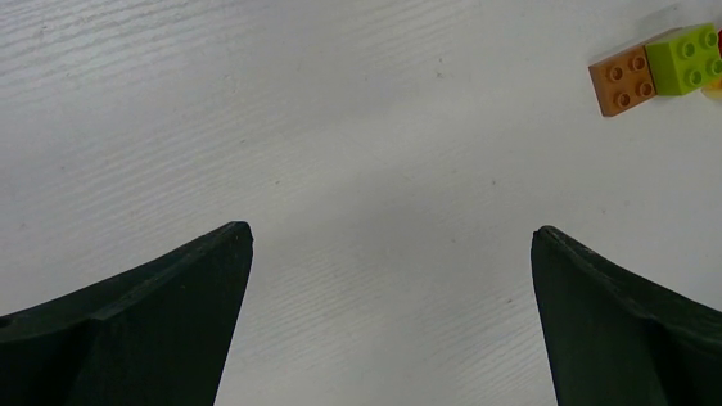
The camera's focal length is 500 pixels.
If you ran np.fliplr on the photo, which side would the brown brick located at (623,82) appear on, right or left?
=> left
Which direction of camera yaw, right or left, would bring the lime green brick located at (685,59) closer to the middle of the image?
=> right
